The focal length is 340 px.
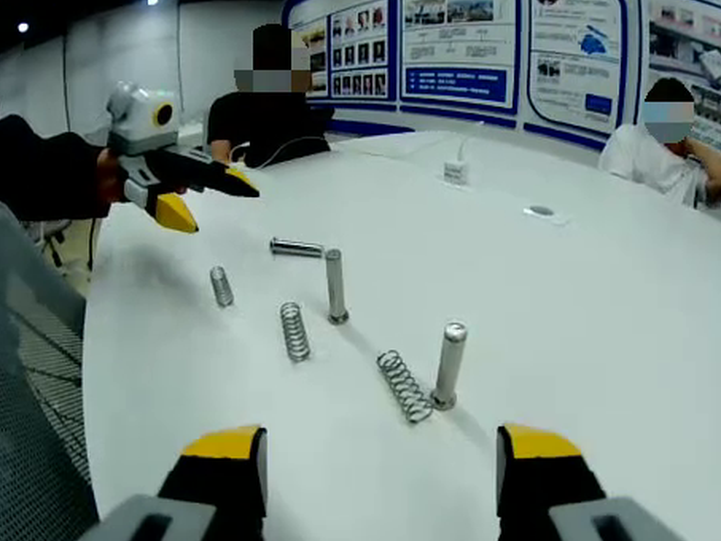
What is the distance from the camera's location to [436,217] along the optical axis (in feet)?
1.427

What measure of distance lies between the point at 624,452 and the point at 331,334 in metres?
0.218

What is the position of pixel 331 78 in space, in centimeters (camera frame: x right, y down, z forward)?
(-35.5, -217.3, 336.2)

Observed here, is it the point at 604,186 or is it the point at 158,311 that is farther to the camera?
the point at 604,186

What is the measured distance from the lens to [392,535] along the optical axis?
0.385 ft

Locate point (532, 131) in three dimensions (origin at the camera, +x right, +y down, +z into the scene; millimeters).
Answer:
(1145, -948, 1911)

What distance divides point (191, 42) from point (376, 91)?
252.7cm

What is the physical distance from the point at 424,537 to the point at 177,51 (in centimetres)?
461.9

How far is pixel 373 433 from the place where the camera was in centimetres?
17.0

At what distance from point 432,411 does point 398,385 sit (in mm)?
26

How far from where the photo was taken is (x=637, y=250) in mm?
346

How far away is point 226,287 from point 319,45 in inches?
161.32

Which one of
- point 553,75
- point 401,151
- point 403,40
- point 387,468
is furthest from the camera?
point 403,40

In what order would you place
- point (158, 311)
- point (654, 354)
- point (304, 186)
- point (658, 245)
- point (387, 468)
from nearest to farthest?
point (387, 468), point (654, 354), point (158, 311), point (658, 245), point (304, 186)

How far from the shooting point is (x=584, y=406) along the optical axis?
0.166 m

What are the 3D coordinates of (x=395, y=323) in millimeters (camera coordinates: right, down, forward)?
(26, 41, 252)

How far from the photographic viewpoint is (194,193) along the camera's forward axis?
59.0 centimetres

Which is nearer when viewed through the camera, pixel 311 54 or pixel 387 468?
pixel 387 468

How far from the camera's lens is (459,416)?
176 mm

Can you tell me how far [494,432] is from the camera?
0.163 meters

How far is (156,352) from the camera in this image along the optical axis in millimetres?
223

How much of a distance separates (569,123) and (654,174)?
3.587ft

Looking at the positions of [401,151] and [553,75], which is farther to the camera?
[553,75]
